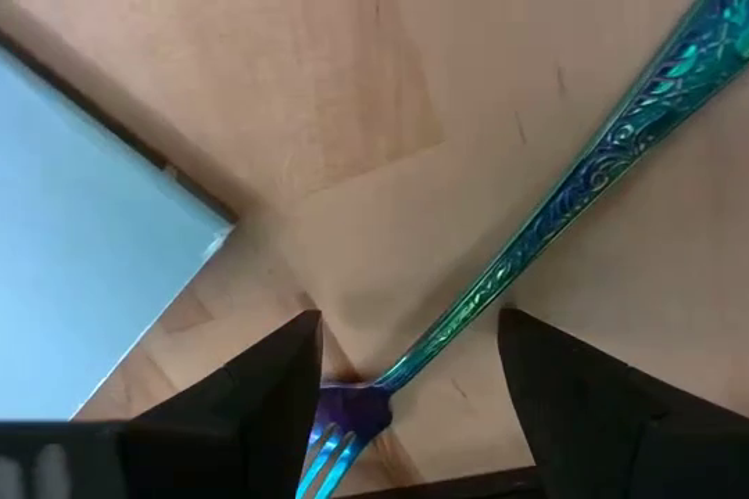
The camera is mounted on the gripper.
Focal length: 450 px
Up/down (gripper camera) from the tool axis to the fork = Up.
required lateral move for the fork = Right.
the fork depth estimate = 7.4 cm.
